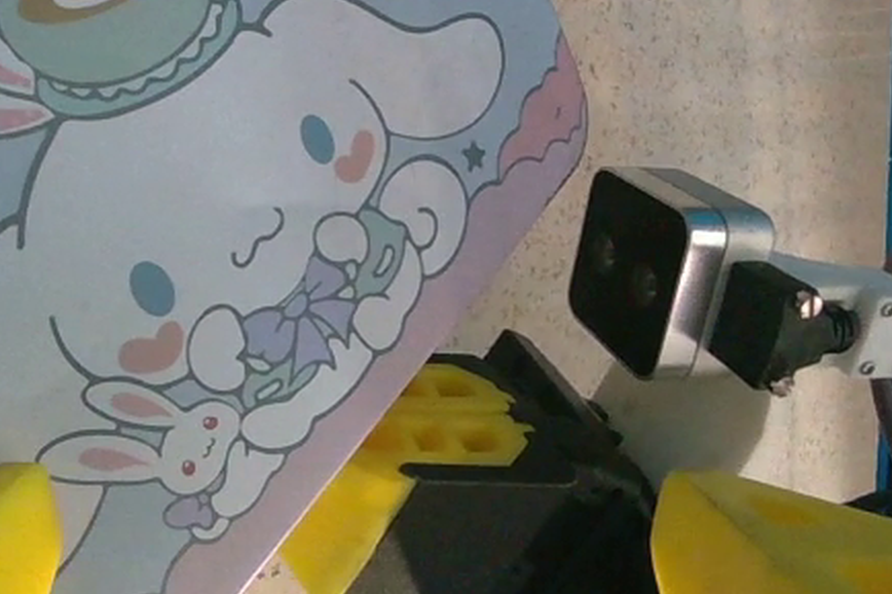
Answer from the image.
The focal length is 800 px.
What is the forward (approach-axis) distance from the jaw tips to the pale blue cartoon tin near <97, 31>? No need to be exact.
3 centimetres.
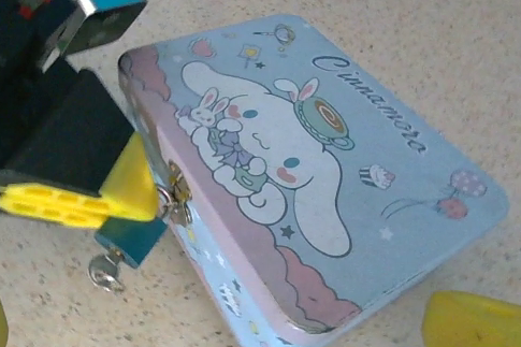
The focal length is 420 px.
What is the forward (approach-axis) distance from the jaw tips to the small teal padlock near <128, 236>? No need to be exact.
8 centimetres.
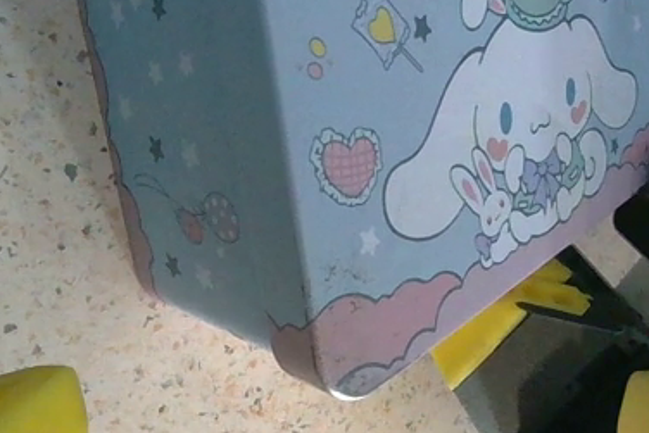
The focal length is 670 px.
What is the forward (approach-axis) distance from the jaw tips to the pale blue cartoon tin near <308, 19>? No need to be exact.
5 centimetres.
